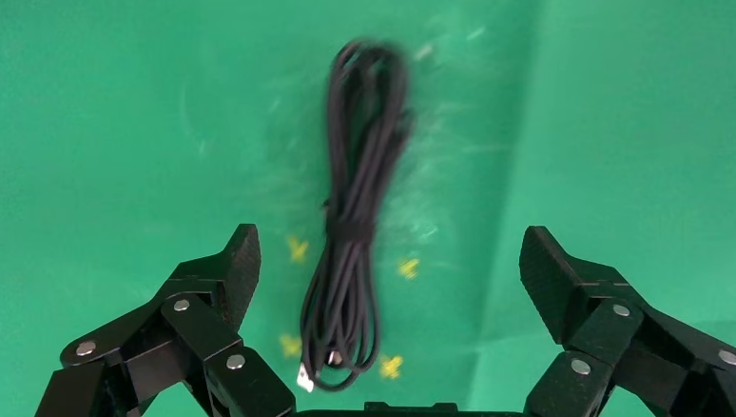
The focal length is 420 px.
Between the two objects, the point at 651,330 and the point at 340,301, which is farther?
the point at 340,301

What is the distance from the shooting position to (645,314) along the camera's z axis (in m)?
0.105

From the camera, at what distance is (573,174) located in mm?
215

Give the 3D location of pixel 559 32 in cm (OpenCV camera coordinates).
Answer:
(9.5, -8.7, 20.6)

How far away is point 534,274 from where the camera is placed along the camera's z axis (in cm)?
14.5

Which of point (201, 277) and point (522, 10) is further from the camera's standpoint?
point (522, 10)

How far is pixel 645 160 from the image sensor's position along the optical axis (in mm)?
214

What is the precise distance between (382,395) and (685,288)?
0.184 meters

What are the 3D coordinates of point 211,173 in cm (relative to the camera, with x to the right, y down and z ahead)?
(-8.7, -1.9, 23.0)

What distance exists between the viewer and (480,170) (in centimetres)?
21.9

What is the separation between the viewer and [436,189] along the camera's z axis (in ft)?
0.734

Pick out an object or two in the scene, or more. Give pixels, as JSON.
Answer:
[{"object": "coiled thin black data cable", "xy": [354, 218]}]

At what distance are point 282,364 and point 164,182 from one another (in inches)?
5.05

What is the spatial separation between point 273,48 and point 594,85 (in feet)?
0.538

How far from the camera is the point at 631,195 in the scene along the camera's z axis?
0.219 m

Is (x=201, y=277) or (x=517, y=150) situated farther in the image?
(x=517, y=150)

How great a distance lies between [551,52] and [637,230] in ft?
0.346

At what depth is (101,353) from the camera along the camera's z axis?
0.090 metres
